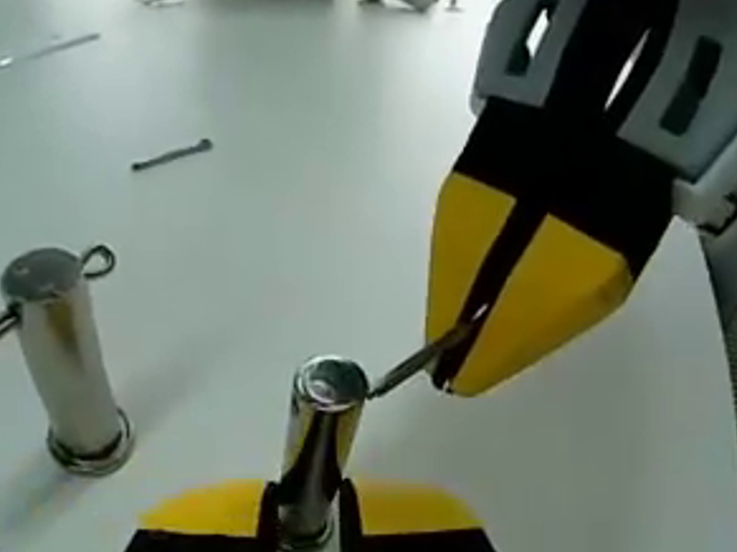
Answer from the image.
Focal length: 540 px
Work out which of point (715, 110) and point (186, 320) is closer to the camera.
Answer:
point (715, 110)
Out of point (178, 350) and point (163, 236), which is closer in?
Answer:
point (178, 350)
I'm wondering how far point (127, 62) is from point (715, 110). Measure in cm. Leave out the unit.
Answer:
44.6
